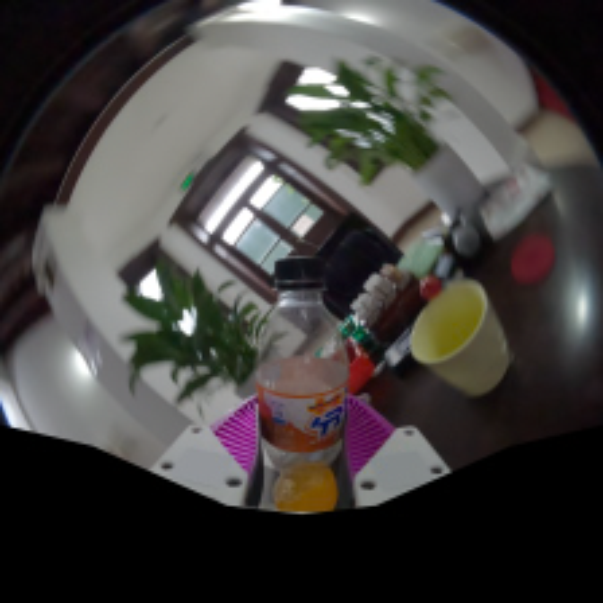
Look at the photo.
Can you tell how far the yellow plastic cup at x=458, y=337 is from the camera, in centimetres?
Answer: 22.2 centimetres
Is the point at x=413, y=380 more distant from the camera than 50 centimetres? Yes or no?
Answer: no
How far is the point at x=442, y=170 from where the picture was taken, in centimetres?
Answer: 40.1 centimetres
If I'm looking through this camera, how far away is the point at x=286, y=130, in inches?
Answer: 113.4 inches
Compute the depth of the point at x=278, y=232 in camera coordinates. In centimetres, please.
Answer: 360.5 centimetres
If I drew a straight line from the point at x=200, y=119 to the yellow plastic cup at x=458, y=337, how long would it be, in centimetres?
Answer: 366.4 centimetres
